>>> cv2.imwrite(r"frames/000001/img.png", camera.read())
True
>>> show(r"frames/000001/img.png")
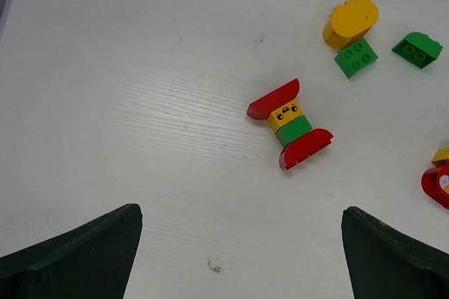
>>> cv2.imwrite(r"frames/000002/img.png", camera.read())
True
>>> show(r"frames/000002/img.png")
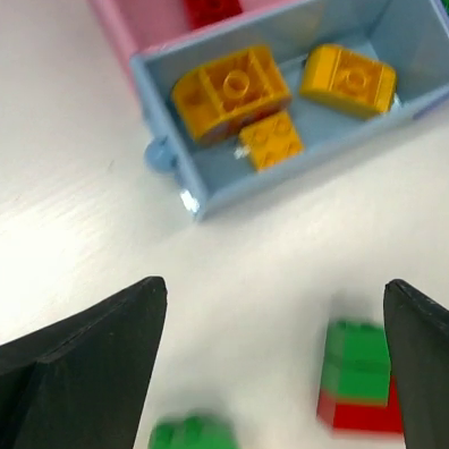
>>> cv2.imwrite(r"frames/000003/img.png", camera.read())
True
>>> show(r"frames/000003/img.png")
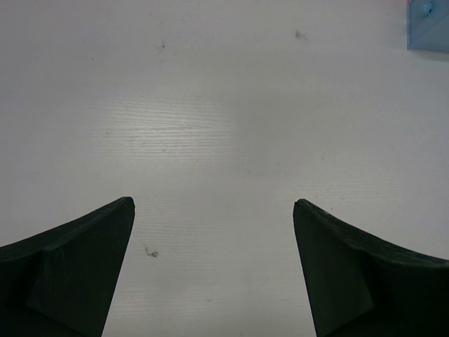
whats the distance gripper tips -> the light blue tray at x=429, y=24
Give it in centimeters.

40.7

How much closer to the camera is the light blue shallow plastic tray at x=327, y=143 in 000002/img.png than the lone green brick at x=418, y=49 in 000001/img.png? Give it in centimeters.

19.4

